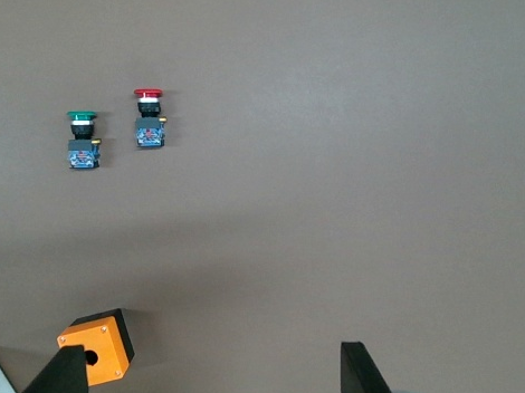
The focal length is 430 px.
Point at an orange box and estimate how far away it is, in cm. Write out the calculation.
Pixel: (102, 334)
Edges: (87, 317), (105, 380)
Apparent size = sqrt((105 - 87)**2 + (380 - 317)**2) = 66 px
Actual size ~ 9.1 cm
Depth = focal length * actual size / apparent size = 430 * 9.1 / 66 = 59.3 cm
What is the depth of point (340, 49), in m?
0.598
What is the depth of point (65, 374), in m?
0.133
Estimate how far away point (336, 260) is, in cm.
63.2
